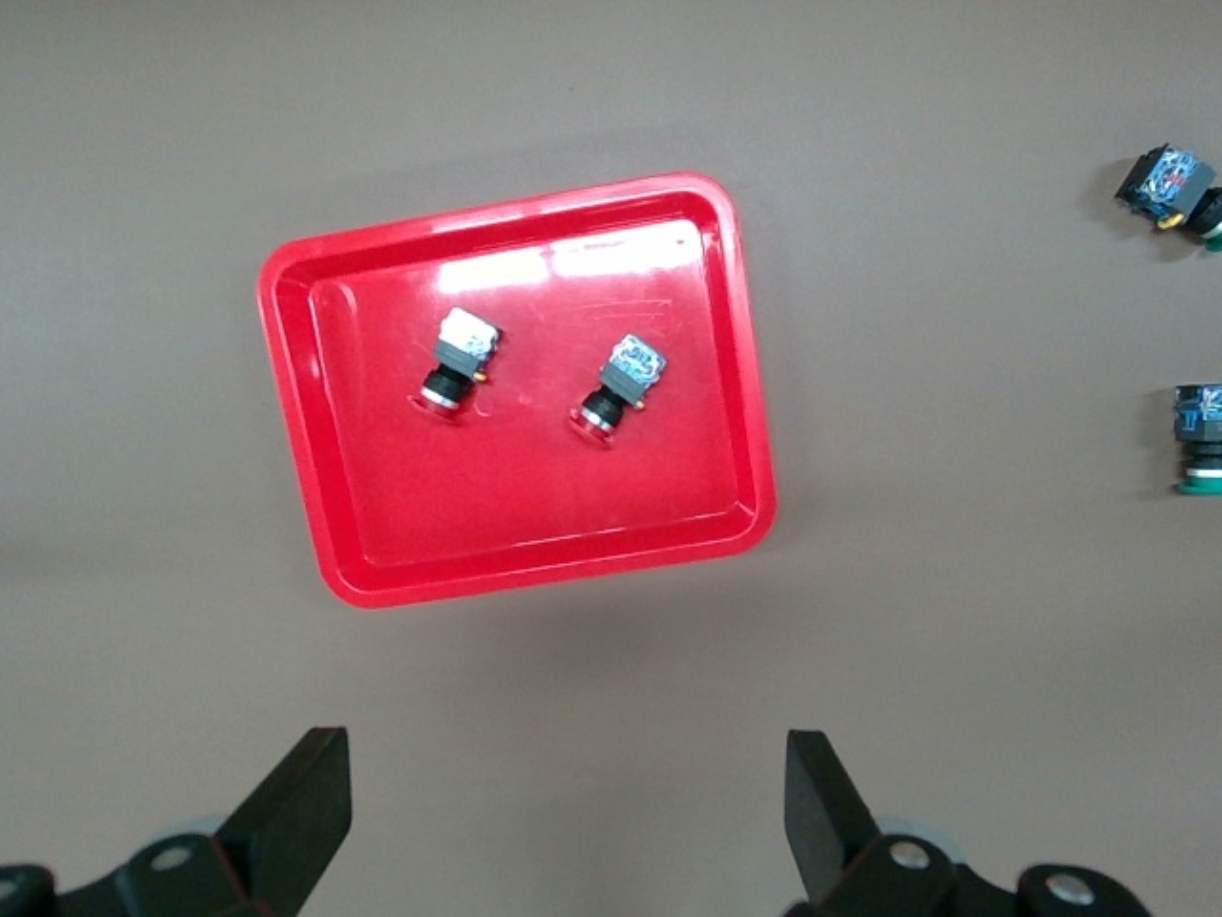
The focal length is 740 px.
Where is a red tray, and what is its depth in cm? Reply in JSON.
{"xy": [426, 507], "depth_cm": 55.5}
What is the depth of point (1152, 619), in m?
0.555
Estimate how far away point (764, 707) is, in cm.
57.3
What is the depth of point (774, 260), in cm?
52.3
